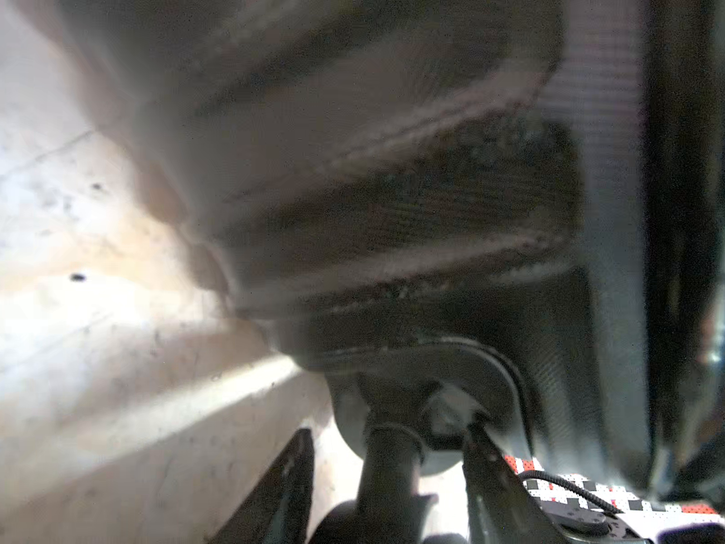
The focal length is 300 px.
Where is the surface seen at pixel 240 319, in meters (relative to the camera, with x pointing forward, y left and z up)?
(0.098, 0.037, -0.014)

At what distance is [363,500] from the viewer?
8.0cm

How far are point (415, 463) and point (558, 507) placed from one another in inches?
13.16

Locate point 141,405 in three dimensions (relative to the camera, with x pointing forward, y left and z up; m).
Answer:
(0.070, 0.048, -0.027)

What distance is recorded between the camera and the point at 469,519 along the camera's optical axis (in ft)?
0.275

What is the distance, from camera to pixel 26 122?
58 mm

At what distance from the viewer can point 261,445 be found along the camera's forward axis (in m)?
0.098

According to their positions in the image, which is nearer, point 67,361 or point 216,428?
point 67,361

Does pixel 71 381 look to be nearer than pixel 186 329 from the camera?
Yes

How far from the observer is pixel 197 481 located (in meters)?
0.079

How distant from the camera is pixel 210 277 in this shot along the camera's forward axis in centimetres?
9.1

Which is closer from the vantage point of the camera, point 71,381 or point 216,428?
point 71,381

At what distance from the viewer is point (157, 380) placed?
7.4 cm

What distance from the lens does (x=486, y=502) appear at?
0.225ft

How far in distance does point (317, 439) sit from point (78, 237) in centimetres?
9.9

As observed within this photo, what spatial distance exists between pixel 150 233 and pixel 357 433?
3.44 inches

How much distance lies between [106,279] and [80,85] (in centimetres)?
3.6

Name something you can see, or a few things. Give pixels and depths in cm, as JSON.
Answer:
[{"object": "black wheel caster", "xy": [389, 471], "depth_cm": 8.4}]
